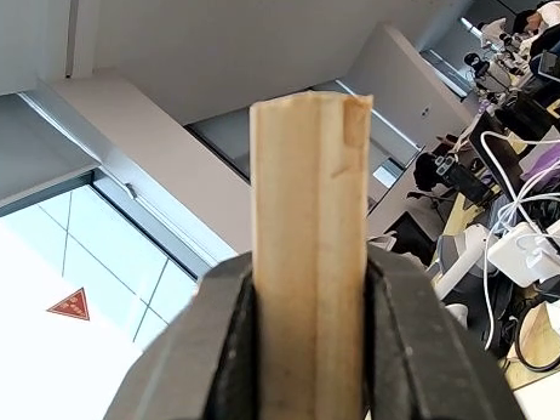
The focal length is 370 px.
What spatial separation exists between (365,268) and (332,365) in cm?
2.2

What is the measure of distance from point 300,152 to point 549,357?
524 millimetres

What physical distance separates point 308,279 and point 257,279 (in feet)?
0.04

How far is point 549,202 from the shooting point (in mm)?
539

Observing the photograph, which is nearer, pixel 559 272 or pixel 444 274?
pixel 559 272

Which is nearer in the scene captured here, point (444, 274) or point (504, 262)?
point (504, 262)

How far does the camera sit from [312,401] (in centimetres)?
7.6

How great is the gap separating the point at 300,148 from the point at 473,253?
2.270 feet

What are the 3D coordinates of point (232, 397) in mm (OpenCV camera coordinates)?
(-8, 33, 64)

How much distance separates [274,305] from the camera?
0.08 metres

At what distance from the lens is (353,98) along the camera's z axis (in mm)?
75

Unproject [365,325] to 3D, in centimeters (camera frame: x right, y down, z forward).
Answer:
(1.9, 2.5, 7.7)

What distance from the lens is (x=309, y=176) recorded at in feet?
0.24

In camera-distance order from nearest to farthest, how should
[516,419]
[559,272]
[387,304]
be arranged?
[516,419]
[387,304]
[559,272]

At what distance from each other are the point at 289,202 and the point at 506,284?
663 millimetres

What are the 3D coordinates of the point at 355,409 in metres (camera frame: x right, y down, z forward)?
(0.016, 0.043, 0.076)

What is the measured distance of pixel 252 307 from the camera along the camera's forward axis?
79mm

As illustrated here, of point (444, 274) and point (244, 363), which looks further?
point (444, 274)

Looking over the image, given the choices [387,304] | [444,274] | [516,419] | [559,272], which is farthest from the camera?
[444,274]

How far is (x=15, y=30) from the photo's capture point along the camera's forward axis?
6.292 ft

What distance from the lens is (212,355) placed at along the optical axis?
0.06 metres

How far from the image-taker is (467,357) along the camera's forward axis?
58 millimetres

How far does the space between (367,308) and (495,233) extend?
1.991 ft
